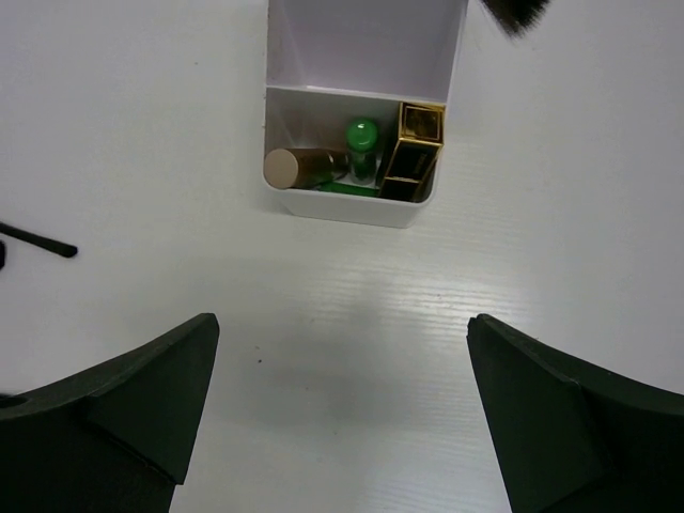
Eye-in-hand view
<question>Say how far the copper tube near x=298, y=169 is from the box near x=354, y=208. No need to be exact. Write numbers in words.</question>
<answer>forty-six millimetres</answer>
<question>Distance of pixel x=82, y=177 from the lens? No need to be exact. Write numbers in words.</question>
<answer>three hundred five millimetres</answer>
<question>Which one is deeper in the image, the black-gold lipstick near x=412, y=150 or the box near x=354, y=208?</question>
<answer>the box</answer>
<question>What depth does the camera see the green tube near x=362, y=144 at? No need to be exact. Write numbers in words.</question>
<answer>two hundred twenty-six millimetres</answer>
<question>For this image, determine the depth of the copper tube near x=298, y=169. No need to be exact. Write numbers in words.</question>
<answer>two hundred seventeen millimetres</answer>
<question>What's the depth to pixel x=379, y=328? No need to be exact. Write numbers in words.</question>
<answer>two hundred eighty-five millimetres</answer>
<question>depth of pixel x=354, y=311
No need to be exact. Write numbers in words.</question>
<answer>two hundred eighty-seven millimetres</answer>
<question>I want to know how far pixel x=471, y=86 is from the camera. No need to be exact. Write numbers in words.</question>
<answer>three hundred two millimetres</answer>
